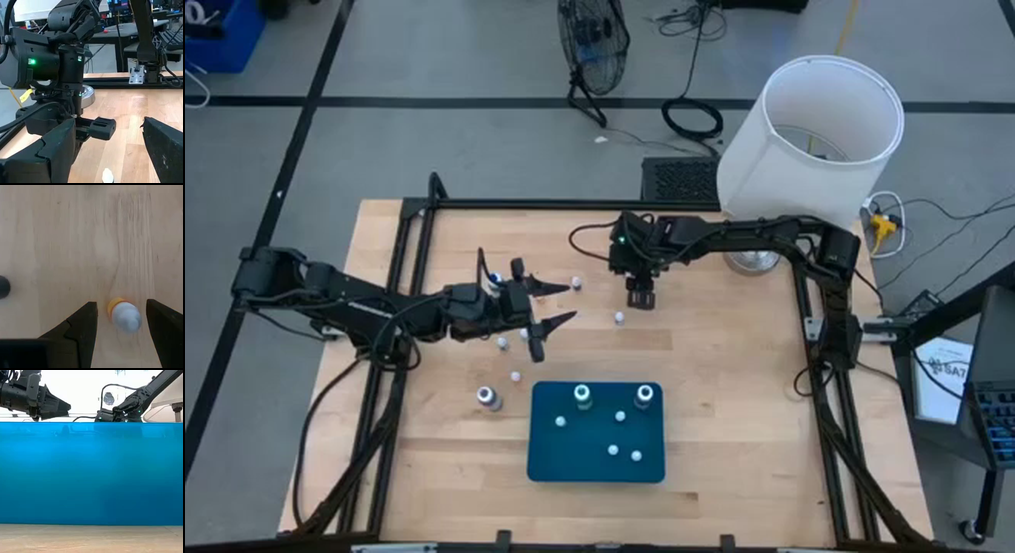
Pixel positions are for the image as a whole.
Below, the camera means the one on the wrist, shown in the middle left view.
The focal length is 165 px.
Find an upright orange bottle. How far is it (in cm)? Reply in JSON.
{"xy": [123, 314], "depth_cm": 9.7}
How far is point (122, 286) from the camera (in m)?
0.128
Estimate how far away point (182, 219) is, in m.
0.133
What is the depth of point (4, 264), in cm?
12.2
